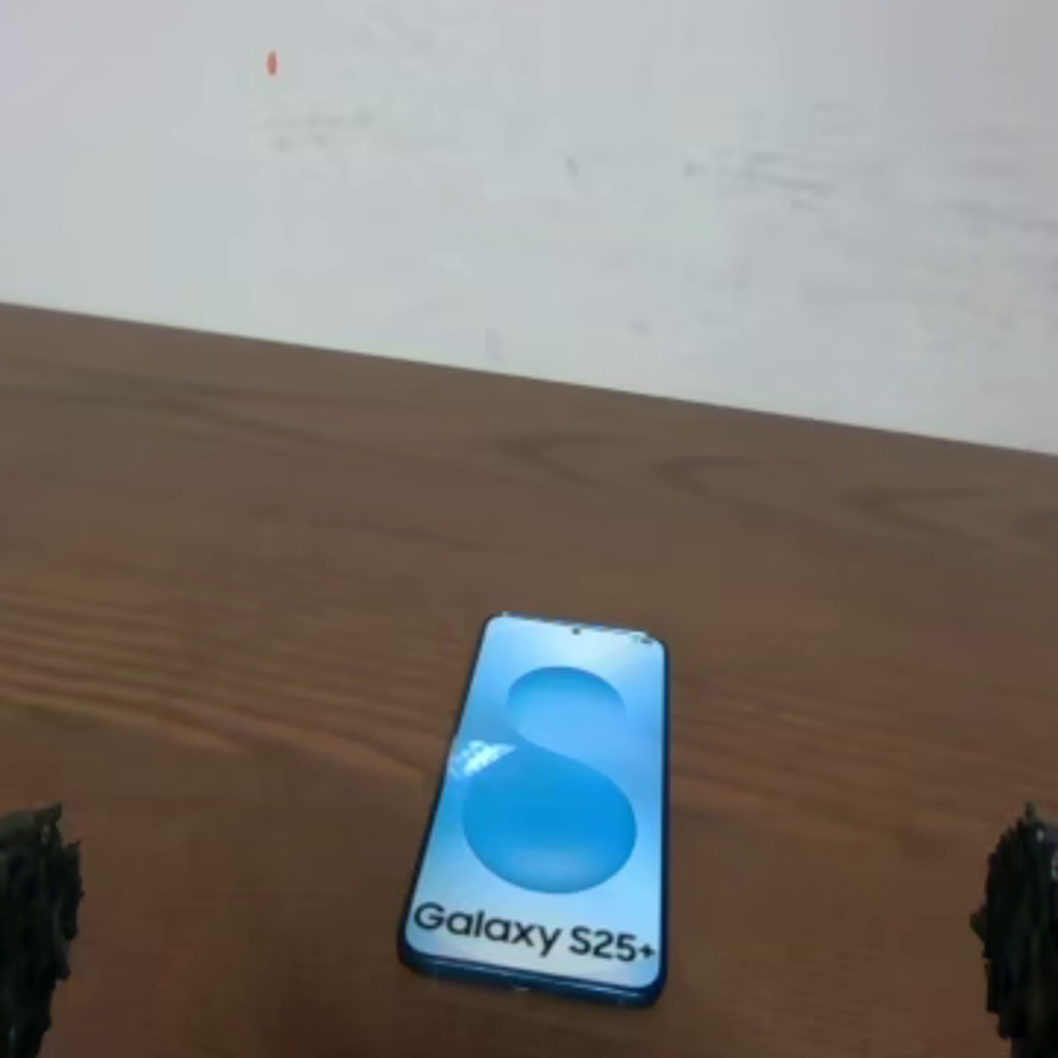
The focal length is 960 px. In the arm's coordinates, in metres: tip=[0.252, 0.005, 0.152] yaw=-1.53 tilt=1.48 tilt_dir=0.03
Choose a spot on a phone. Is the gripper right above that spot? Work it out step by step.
Phone: at (536, 912)
Where the gripper would land: below the picture
Gap right in the picture ≈ 0.019 m
Gap up in the picture ≈ 0.111 m
Picture right, in the arm's axes = (cos(yaw), sin(yaw)) = (cos(-1.53), sin(-1.53)) = (0.041, -0.999)
Picture up, in the arm's axes = (-sin(yaw), cos(yaw)) = (0.999, 0.041)
Move = gap right × picture right + gap up × picture up = 0.019 × (0.041, -0.999) + 0.111 × (0.999, 0.041) = (0.112, -0.014) m
Goal = tip + move = (0.252, 0.005) + (0.112, -0.014) = (0.364, -0.009) m
Distance to move = √(0.112² + (-0.014)²) = 0.113 m
Lined up (within 0.02 m)? 0.113 ≥ 0.02, so no
